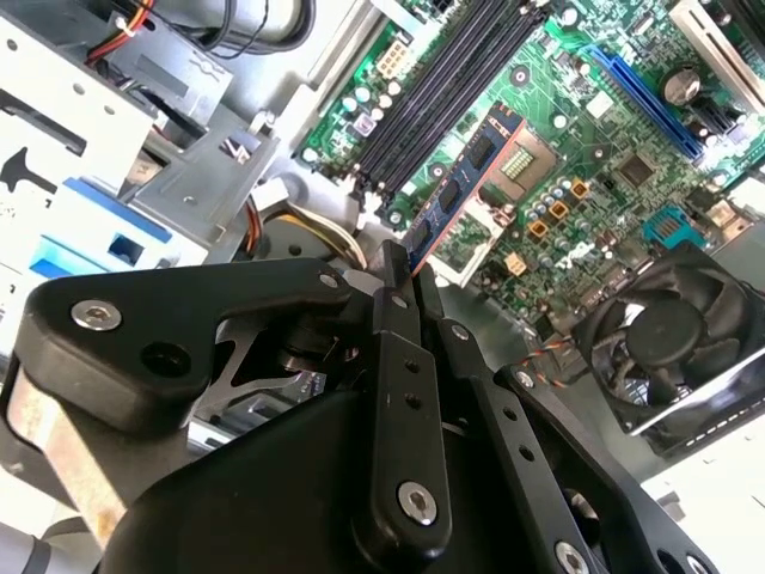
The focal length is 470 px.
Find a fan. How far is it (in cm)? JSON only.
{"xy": [686, 322], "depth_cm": 25.9}
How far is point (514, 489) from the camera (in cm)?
7.2
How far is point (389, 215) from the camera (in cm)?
33.3
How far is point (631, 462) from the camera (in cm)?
26.3
